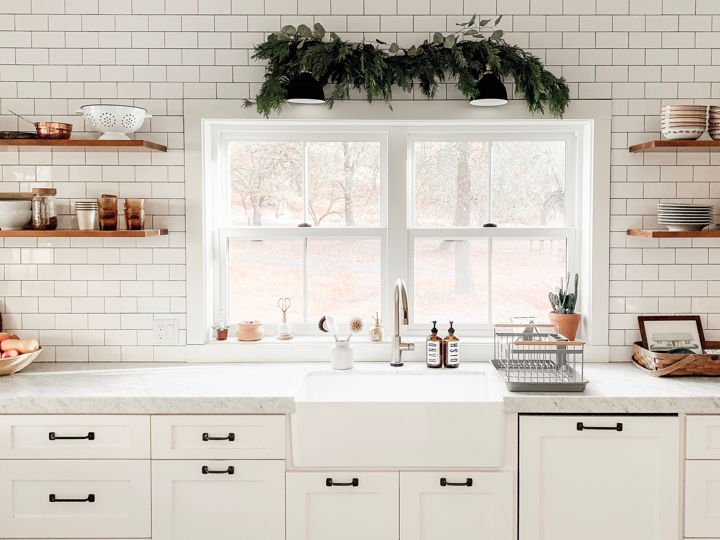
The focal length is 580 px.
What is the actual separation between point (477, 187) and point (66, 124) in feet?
6.30

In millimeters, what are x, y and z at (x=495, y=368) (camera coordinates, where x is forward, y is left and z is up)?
(2578, -613, -442)

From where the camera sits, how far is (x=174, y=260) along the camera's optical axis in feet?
9.30

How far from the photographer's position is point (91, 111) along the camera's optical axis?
2552mm

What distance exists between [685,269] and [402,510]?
1730mm

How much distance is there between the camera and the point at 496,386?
2396 mm

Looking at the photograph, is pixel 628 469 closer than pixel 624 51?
Yes

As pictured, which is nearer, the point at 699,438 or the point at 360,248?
the point at 699,438

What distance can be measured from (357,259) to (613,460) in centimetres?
149

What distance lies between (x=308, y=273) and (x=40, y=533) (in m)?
1.54

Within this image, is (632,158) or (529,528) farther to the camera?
(632,158)

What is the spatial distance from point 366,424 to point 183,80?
5.85 ft

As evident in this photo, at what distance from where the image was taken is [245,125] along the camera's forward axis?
287cm

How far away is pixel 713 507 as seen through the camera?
219 centimetres

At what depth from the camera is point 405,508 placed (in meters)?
2.26

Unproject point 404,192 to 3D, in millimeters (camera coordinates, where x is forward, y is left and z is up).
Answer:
(2862, -223, 387)

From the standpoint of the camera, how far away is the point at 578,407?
7.23 ft

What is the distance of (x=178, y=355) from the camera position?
286 centimetres

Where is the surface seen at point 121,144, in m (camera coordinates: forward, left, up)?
(2.54, 1.03, 0.54)

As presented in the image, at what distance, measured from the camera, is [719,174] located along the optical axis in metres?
2.63

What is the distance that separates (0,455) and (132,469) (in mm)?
509
